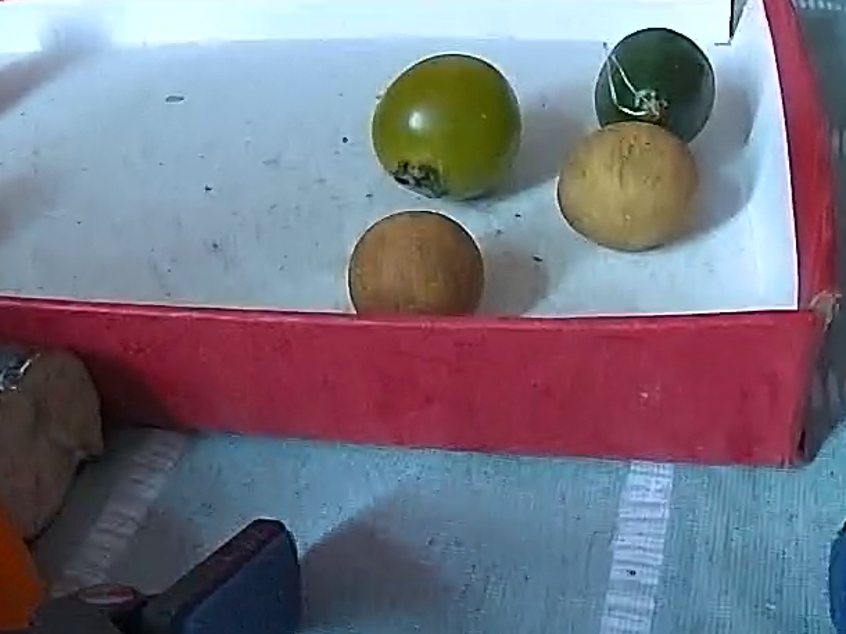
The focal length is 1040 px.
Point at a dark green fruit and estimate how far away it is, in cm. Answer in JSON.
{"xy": [656, 76], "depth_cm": 24.1}
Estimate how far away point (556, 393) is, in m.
0.170
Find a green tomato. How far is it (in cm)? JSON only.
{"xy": [448, 120], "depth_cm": 23.4}
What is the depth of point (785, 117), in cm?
23.4
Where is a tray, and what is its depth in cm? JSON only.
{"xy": [156, 183], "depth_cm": 25.8}
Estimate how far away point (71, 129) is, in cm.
28.1
